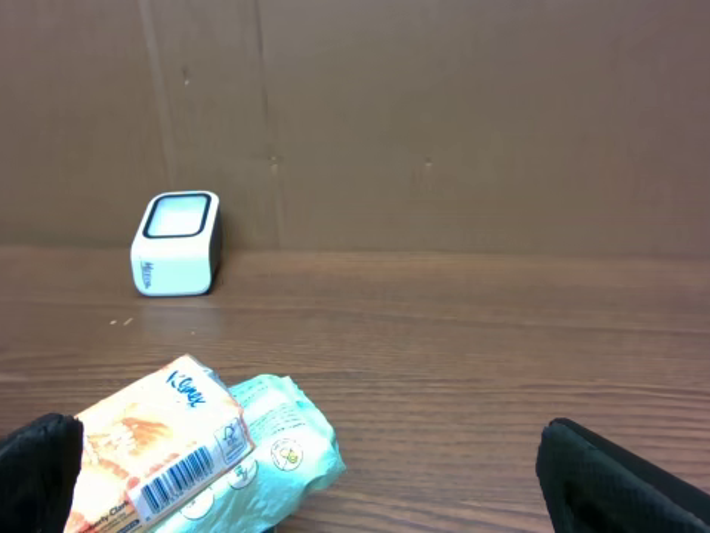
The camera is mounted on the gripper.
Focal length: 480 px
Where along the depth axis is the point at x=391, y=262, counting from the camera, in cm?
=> Its depth is about 61.1 centimeters.
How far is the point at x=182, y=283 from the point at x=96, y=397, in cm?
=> Estimated: 17.0 centimeters.
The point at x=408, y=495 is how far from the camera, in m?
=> About 0.302 meters from the camera.
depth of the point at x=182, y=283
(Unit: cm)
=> The depth is 52.2 centimeters.
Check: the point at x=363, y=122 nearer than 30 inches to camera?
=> Yes
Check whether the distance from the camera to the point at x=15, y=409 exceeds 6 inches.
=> Yes
